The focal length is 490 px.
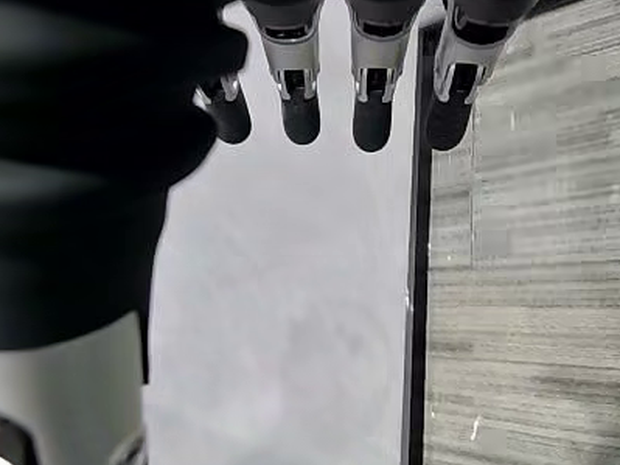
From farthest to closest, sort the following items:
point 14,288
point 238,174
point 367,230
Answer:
point 367,230, point 238,174, point 14,288

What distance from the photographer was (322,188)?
0.567 meters

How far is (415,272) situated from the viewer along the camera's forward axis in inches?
27.74

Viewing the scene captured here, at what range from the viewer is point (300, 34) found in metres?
0.137

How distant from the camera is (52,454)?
0.235 feet

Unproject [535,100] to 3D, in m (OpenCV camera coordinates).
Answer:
(0.322, -0.189, 0.697)

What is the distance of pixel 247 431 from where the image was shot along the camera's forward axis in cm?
45.0

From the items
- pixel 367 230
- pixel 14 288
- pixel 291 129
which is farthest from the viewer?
pixel 367 230

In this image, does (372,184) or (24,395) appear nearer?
(24,395)

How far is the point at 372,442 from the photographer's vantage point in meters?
0.587

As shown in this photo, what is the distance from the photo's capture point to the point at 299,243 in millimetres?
529

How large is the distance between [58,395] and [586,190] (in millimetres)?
679

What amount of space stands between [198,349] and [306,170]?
232 millimetres

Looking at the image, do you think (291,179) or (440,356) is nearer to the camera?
(291,179)

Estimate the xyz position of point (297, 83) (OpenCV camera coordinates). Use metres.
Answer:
(-0.004, -0.049, 0.163)

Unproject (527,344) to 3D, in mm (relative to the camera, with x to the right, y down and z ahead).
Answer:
(278, 143, 612)

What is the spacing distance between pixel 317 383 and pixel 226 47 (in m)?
0.496

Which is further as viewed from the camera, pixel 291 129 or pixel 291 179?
pixel 291 179

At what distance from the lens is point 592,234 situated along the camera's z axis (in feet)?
1.972

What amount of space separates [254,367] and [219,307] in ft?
0.234

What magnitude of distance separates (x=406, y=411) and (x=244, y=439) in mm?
282

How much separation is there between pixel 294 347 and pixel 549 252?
362 mm

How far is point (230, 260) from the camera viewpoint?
0.457m
